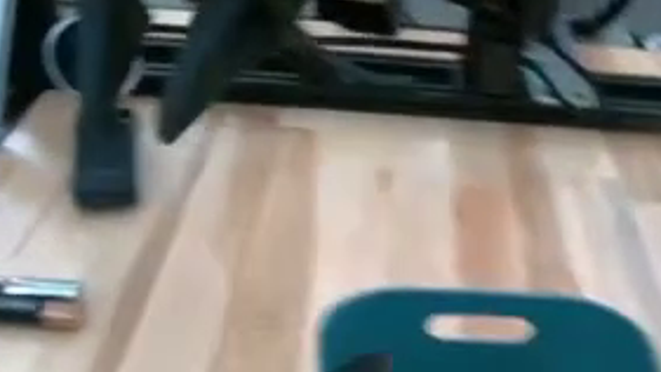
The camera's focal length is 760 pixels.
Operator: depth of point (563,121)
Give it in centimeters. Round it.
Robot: 63 cm
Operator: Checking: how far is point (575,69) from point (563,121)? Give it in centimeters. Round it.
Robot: 5 cm
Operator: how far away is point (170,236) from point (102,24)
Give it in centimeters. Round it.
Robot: 21 cm
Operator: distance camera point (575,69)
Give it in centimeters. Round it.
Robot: 64 cm
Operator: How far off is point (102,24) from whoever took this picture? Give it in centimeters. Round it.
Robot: 32 cm
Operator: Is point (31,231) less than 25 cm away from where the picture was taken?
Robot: Nope
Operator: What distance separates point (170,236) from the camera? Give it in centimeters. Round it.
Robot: 50 cm
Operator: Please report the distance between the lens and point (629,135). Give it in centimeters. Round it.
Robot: 63 cm
